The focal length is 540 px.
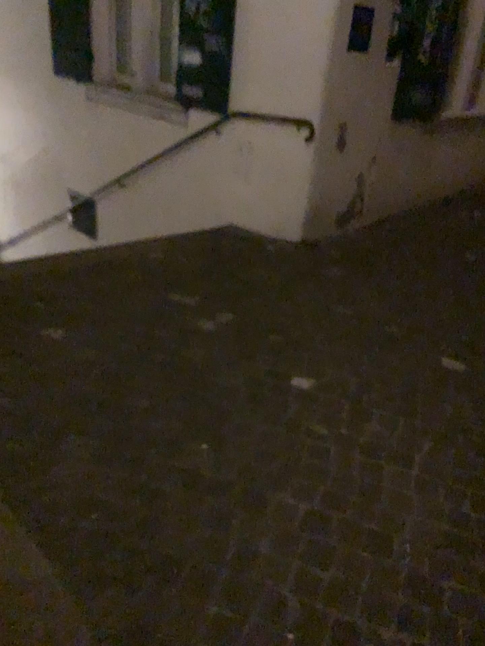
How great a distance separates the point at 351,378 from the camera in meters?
2.43

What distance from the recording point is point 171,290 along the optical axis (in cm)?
317

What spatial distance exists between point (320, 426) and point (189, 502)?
0.64 m

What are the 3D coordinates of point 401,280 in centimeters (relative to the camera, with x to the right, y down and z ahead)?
(106, -24, 360)

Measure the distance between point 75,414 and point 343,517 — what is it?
1046 millimetres

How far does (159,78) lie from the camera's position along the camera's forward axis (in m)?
4.61

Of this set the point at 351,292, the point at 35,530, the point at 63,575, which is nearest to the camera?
the point at 63,575

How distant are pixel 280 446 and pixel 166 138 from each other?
3.72 metres

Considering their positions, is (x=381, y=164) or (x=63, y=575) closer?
(x=63, y=575)

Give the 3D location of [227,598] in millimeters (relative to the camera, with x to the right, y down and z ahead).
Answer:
(-37, 734, 1411)

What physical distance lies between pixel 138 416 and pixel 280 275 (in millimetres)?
1693

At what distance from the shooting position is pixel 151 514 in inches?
64.5

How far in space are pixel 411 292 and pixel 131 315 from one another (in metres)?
1.75

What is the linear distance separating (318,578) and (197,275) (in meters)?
2.21

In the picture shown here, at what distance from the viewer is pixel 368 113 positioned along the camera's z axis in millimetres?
4238

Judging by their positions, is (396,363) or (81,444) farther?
(396,363)

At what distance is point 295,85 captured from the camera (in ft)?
12.3

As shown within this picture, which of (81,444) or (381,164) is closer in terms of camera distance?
(81,444)

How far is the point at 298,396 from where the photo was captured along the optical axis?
2.27 m

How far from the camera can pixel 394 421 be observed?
217cm

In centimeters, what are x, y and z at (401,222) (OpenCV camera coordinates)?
(144, -84, 488)

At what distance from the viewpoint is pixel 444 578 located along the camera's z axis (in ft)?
5.02

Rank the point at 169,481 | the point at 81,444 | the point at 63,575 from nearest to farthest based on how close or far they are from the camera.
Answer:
the point at 63,575 → the point at 169,481 → the point at 81,444
